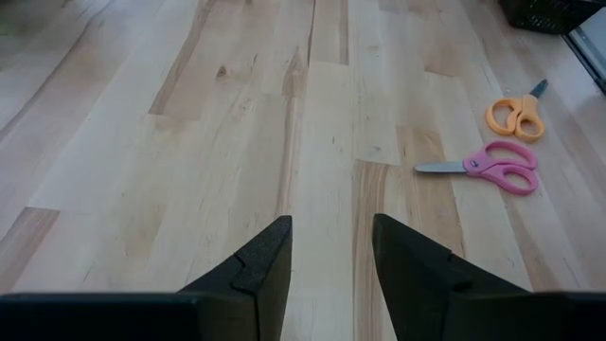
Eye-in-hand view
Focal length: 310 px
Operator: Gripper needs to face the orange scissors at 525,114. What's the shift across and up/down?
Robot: right by 21.6 cm, up by 0.6 cm
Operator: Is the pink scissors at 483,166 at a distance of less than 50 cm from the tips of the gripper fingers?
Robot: yep
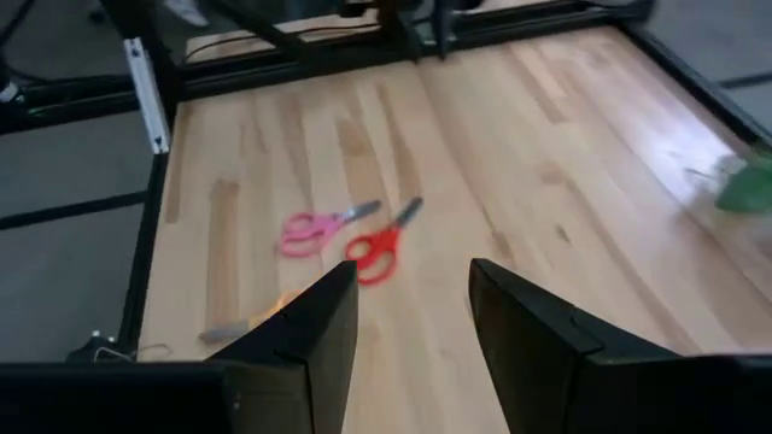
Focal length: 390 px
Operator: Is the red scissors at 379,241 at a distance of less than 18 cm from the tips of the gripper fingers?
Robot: nope
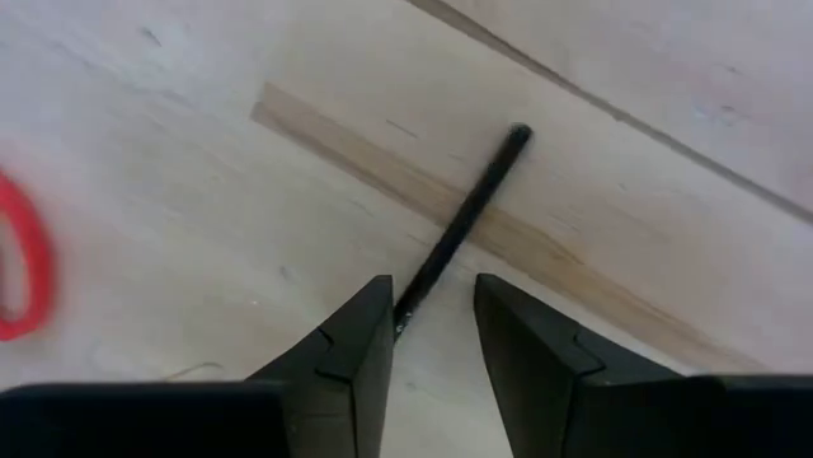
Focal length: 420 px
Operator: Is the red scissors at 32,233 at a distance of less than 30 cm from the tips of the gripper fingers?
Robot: yep
